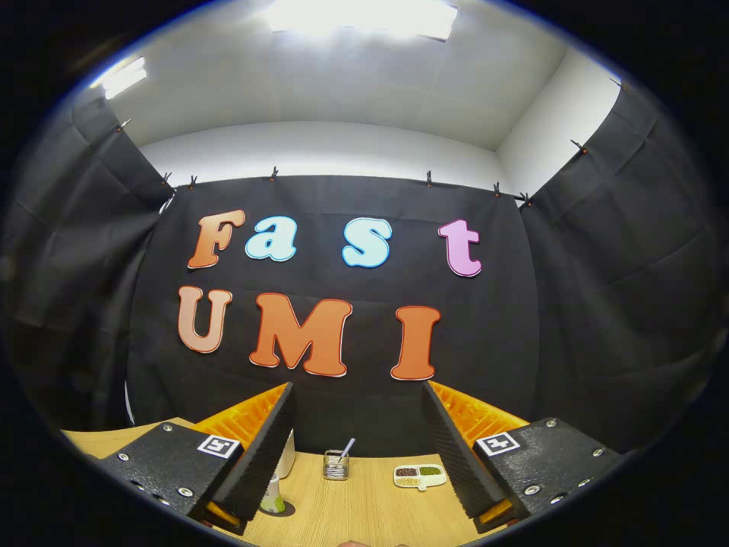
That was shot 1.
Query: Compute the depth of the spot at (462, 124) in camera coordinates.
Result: Roughly 6.2 feet.
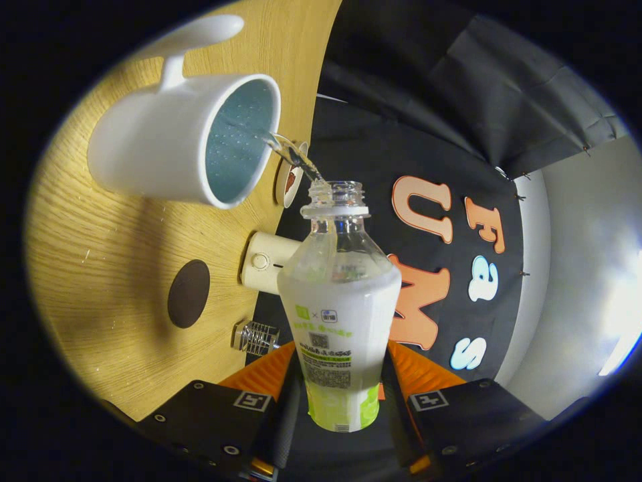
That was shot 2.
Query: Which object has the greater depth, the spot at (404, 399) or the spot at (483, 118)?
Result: The spot at (483, 118).
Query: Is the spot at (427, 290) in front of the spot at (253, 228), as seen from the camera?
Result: No.
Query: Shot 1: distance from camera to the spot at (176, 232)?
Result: Roughly 3.4 feet.
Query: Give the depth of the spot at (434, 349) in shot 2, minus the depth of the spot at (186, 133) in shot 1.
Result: -4.3 feet.
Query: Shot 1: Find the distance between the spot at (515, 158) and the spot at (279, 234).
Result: Roughly 7.3 feet.
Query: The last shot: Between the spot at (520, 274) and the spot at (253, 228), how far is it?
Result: Roughly 4.7 feet.
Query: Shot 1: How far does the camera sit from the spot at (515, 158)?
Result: Roughly 5.9 feet.
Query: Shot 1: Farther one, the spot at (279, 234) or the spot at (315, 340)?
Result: The spot at (279, 234).
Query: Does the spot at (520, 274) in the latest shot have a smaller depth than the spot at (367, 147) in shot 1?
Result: Yes.
